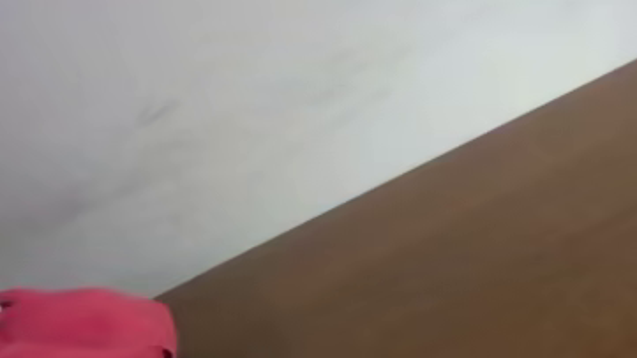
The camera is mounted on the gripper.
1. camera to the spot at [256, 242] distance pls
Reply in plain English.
Its depth is about 644 millimeters.
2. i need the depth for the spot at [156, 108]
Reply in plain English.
The depth is 588 millimeters.
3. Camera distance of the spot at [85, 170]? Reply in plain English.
Roughly 596 millimeters.
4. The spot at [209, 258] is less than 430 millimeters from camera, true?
No.
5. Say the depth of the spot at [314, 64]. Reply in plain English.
It's roughly 597 millimeters from the lens.
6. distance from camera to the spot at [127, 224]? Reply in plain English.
About 617 millimeters from the camera.
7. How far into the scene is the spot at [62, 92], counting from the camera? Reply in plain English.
The spot at [62, 92] sits about 573 millimeters away.
